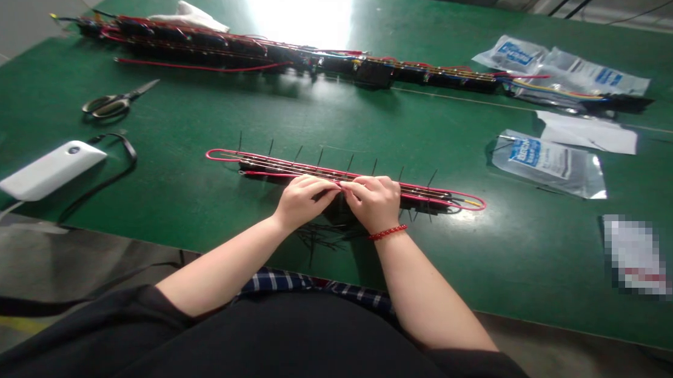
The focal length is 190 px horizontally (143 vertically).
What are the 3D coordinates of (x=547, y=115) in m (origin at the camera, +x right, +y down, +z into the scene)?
(0.530, -0.246, 0.496)

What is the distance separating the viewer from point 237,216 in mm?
363

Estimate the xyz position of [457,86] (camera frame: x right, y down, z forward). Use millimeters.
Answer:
(326, -369, 518)

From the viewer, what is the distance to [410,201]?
0.386 meters

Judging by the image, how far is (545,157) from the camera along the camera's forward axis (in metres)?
0.416

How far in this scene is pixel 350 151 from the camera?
423 mm

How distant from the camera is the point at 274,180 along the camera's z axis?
39.2 cm

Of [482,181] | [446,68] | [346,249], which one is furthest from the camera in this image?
[446,68]

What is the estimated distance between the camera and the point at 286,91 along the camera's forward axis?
484 mm

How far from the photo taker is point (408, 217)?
37.8 cm

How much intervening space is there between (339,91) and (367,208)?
1.430 feet

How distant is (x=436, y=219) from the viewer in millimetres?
379

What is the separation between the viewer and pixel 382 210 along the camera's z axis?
12.02 inches

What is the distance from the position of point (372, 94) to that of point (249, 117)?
32.5 cm

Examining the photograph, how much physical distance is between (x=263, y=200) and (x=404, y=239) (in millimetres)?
266

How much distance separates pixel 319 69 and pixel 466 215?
607 millimetres

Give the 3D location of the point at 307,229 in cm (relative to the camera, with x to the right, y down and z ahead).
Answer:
(-5.4, 9.8, 35.8)

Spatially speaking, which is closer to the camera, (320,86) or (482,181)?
(482,181)

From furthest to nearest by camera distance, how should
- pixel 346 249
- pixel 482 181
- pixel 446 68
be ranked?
pixel 446 68 > pixel 482 181 > pixel 346 249

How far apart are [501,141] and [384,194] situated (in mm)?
382

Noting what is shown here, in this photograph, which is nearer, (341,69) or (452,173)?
(452,173)

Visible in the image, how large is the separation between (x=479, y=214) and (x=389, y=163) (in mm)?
214

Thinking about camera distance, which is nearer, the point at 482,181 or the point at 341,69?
the point at 482,181
